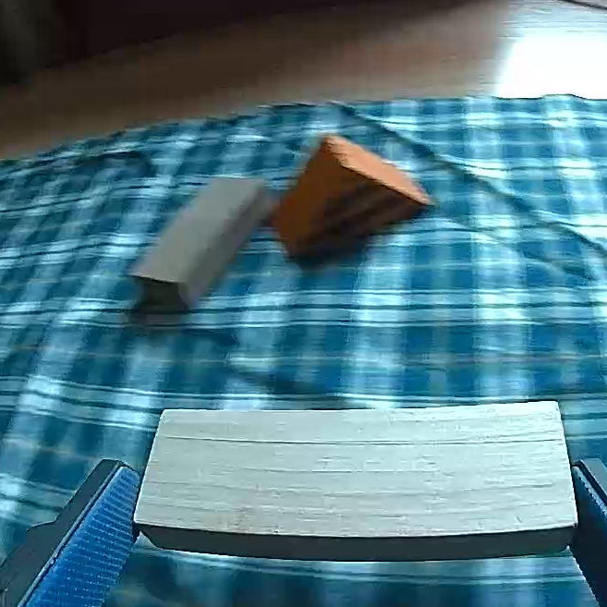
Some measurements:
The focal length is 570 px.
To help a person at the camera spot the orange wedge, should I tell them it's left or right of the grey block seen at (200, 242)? Right
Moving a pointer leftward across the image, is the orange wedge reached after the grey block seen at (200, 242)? No
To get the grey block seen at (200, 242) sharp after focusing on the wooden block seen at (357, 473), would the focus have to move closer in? No
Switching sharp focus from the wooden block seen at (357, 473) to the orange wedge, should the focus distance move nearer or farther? Farther
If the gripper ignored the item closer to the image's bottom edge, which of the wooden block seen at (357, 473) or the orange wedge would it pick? The orange wedge
